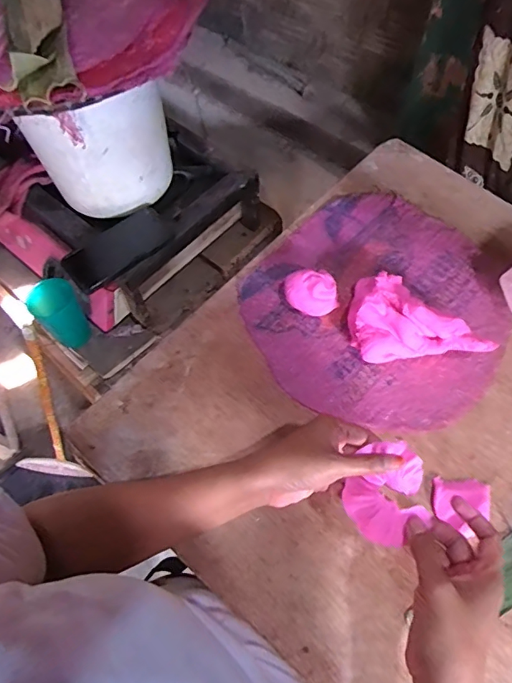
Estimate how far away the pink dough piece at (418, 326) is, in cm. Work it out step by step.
Edges: (362, 359), (496, 344)
Real size ~ 16.4 cm
Apparent size = sqrt((496 - 362)**2 + (359 - 344)**2) = 135 px
Focal length ~ 480 px
Distance from the camera = focal length * real size / apparent size = 480 * 16.4 / 135 = 58.3 cm
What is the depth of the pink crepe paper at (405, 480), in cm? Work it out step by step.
Edges: (388, 441), (388, 547)
Real size ~ 9.2 cm
Apparent size = 547 - 441 = 106 px
Distance from the camera = focal length * real size / apparent size = 480 * 9.2 / 106 = 41.7 cm
